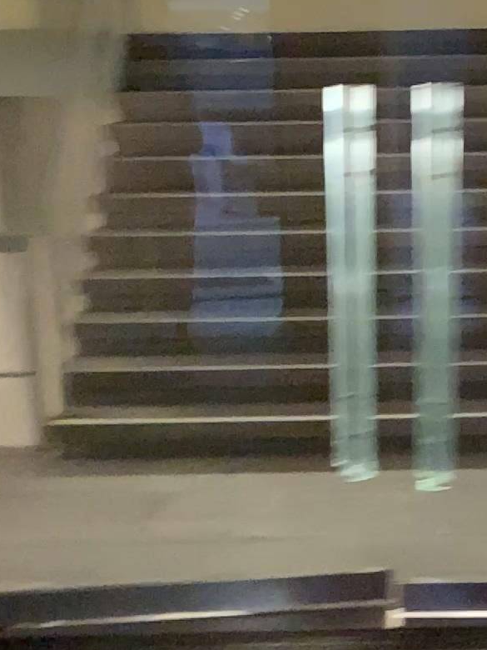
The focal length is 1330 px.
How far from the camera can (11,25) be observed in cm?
374

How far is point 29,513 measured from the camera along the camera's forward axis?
4.90 meters

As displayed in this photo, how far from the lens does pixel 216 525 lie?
4685mm

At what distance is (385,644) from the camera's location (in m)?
3.75
